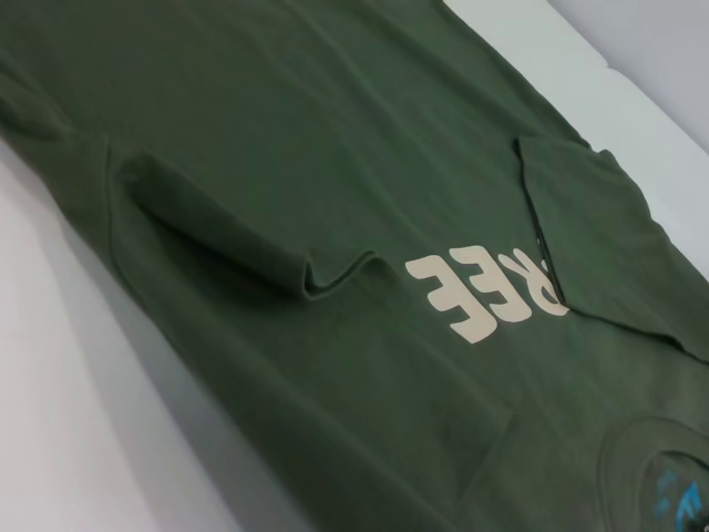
What's the additional depth of point (509, 319) compared with point (407, 513)? No need to be exact. Answer in a sentence.
Subtracting the depth of point (407, 513) from that of point (509, 319) gives 131 mm.

Guess how far point (432, 493) is from the lens. No need to be exact. Answer in a sentence.
Point (432, 493) lies at roughly 252 mm from the camera.

Which has the larger depth value, point (149, 63) or point (322, 82)? Answer in a sentence.
Ranking point (149, 63) and point (322, 82) by depth, the farther comes out as point (322, 82).

Checking: how far is point (178, 41) from my camera right now? No need to be exact. Answer in a sentence.
From the lens, point (178, 41) is about 378 mm away.

From where this photo was taken, how far away is point (489, 369)? No need to be exact. Answer in a sentence.
The camera is separated from point (489, 369) by 320 mm.

